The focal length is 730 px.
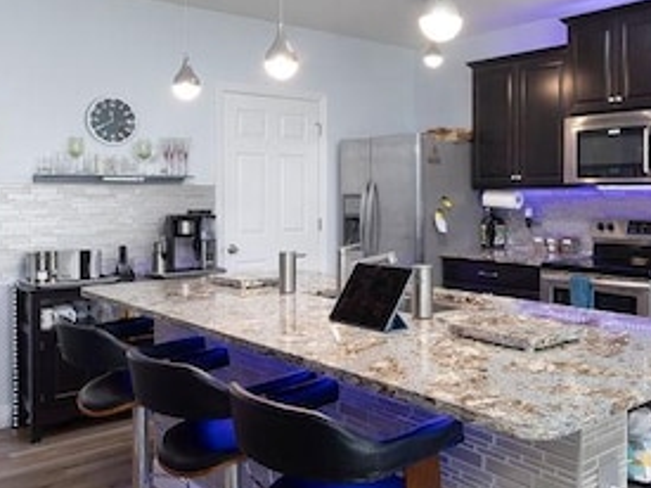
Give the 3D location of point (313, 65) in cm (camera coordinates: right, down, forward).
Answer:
(-7, -142, 578)

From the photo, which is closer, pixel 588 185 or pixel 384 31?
pixel 588 185

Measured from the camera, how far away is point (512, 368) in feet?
5.63

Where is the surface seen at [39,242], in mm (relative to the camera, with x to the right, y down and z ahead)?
(-1678, -16, 4688)

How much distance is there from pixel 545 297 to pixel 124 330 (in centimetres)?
250

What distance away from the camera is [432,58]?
3.43 meters

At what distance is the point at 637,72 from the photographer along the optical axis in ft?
13.6

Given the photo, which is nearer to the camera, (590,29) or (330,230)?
(590,29)

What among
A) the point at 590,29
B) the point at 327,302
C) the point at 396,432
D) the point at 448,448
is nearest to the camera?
the point at 448,448

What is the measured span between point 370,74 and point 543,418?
5.10 m

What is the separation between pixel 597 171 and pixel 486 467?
10.1 ft

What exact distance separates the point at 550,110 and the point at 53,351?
11.3ft

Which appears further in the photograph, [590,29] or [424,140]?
[424,140]

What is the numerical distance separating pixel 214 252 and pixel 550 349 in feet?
11.3

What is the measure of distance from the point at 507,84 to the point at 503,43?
0.68 m

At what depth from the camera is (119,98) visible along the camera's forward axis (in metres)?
4.93

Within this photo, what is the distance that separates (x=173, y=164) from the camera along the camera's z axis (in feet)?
16.8

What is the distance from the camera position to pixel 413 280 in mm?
2425

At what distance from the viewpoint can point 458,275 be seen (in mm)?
5199

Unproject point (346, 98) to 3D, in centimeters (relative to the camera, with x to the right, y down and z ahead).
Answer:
(20, -121, 601)

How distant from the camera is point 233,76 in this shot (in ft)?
17.6

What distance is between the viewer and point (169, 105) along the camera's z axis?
5126 mm

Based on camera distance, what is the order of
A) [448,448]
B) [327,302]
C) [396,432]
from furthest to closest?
[327,302]
[396,432]
[448,448]
